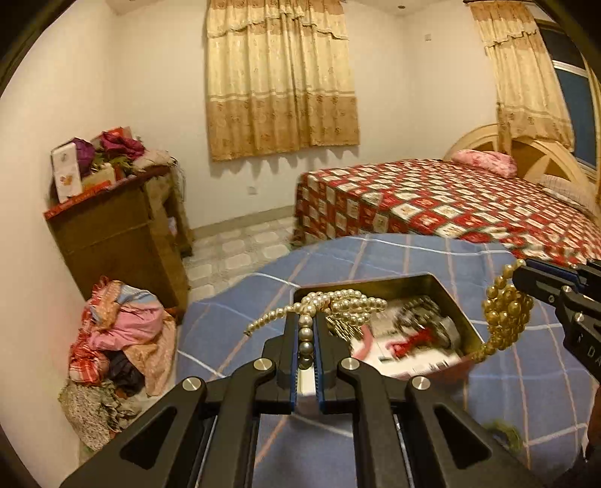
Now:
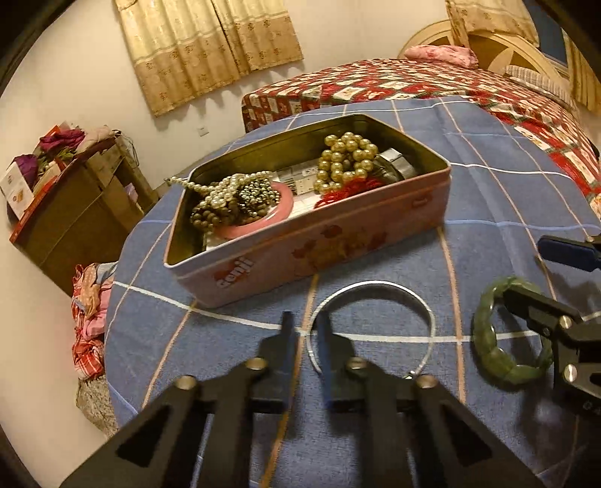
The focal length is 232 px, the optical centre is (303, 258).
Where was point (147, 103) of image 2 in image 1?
[208, 143]
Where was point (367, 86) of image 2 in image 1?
[423, 206]
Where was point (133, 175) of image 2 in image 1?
[176, 210]
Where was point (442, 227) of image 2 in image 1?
[467, 380]
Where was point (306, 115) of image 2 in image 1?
[375, 240]
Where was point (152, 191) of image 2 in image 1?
[189, 230]
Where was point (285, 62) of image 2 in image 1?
[342, 144]
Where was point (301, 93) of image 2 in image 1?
[361, 195]
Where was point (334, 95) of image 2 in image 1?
[393, 209]
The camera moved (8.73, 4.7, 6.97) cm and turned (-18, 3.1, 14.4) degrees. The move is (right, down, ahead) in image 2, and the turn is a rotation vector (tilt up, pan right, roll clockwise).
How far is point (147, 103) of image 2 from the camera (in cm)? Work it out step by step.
Same point in image 1: (208, 143)
Lens distortion: too large to triangulate
Depth ≈ 126.6 cm
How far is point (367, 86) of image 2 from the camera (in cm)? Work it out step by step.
Same point in image 1: (423, 206)
Lens distortion: too large to triangulate
Depth ≈ 50.0 cm
